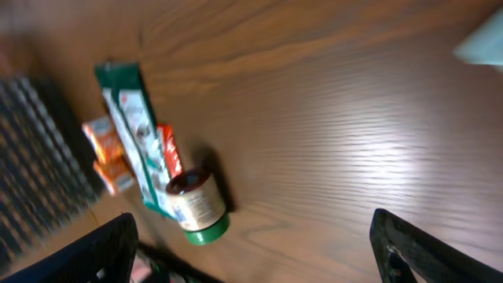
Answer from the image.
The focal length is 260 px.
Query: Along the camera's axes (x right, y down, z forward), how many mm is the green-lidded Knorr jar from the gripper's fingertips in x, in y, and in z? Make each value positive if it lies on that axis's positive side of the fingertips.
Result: -66, 42, 229
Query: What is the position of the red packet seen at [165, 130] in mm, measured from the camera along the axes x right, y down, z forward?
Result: -124, -15, 378
